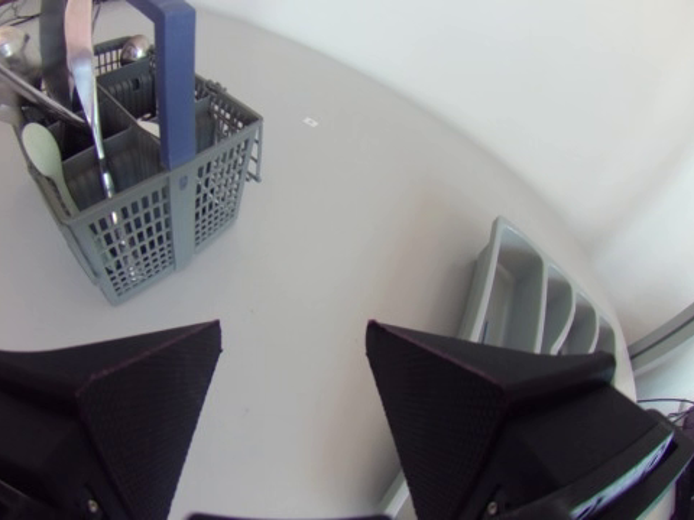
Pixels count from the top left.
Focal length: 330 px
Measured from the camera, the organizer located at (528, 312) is 32.9 centimeters away.
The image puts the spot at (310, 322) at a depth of 27.3 centimeters.
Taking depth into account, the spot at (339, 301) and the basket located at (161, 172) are 18.8 centimeters apart.
